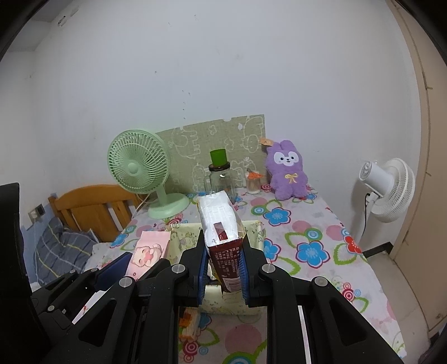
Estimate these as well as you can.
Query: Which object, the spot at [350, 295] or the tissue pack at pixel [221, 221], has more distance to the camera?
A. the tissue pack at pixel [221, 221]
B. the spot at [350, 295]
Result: B
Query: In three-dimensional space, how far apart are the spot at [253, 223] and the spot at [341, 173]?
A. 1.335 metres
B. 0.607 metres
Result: B
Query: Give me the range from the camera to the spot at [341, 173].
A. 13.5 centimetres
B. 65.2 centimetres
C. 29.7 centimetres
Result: B
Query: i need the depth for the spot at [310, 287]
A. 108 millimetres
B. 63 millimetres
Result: B
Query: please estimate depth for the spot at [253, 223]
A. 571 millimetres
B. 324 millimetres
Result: B
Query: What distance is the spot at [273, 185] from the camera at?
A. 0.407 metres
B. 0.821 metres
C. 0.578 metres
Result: C
